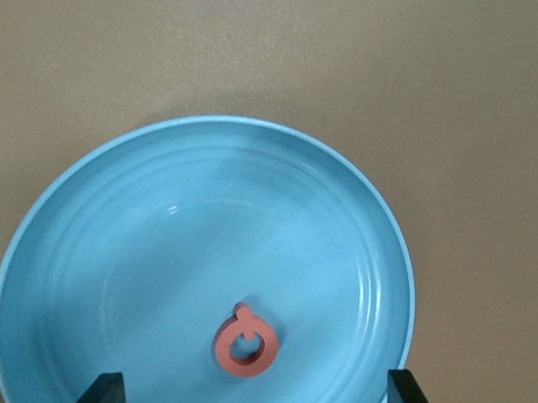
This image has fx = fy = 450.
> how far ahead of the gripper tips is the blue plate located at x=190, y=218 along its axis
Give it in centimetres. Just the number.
6.4
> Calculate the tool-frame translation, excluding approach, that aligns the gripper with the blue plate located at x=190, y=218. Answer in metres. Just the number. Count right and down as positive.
-0.036, -0.051
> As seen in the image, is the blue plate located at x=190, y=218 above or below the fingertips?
above
